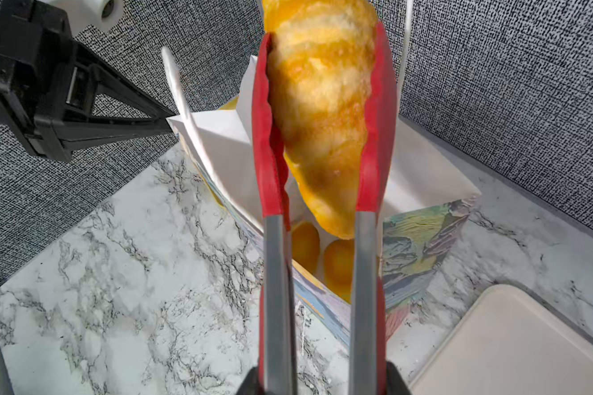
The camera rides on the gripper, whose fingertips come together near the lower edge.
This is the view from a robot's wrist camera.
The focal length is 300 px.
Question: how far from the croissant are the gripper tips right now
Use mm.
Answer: 124 mm

